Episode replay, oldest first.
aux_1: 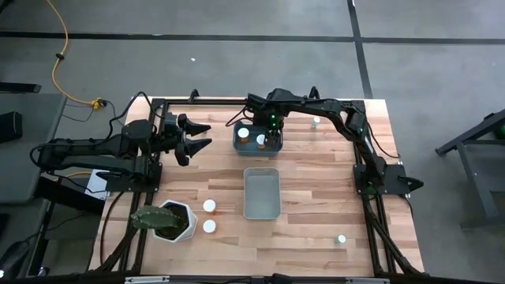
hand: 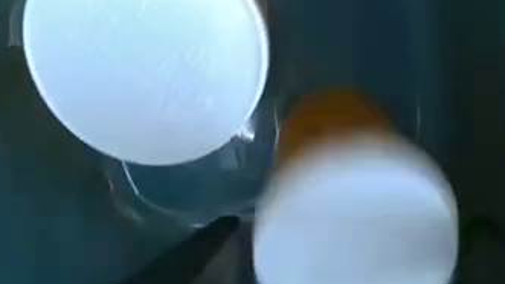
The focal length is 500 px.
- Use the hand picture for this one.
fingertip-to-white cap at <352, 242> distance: 0.02 m.
